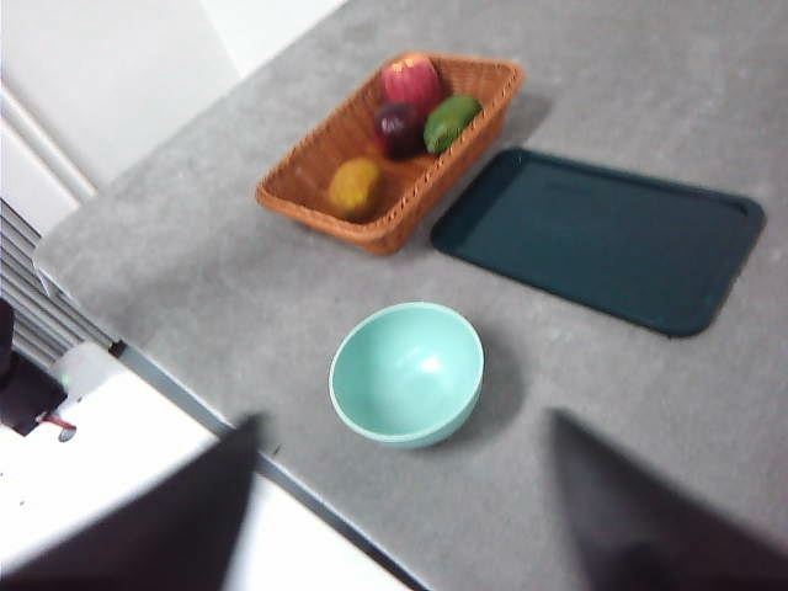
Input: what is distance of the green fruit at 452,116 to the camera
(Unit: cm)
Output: 59.3 centimetres.
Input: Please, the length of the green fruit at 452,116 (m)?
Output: 0.071 metres.
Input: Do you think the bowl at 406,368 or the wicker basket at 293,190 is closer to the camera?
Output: The bowl.
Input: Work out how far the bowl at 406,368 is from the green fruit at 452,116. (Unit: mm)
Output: 288 millimetres.
